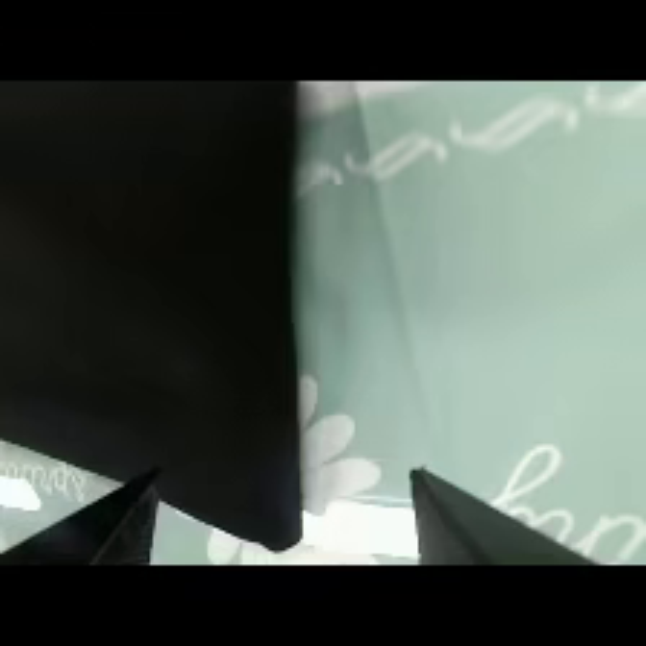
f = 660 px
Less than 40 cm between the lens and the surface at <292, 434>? yes
